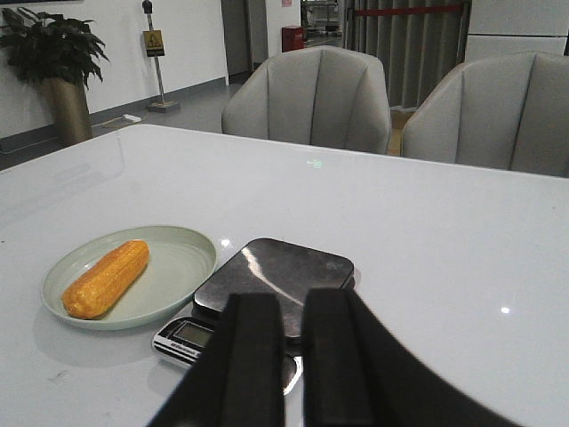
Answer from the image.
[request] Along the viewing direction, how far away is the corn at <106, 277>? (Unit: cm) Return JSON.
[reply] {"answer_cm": 47.7}
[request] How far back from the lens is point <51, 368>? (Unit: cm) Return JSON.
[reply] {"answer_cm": 41.9}
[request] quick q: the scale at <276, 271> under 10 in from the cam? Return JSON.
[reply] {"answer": false}
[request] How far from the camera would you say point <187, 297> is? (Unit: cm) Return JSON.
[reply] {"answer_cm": 45.7}
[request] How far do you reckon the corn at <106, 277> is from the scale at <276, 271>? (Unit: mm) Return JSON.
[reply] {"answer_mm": 184}
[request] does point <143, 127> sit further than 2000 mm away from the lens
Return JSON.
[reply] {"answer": false}
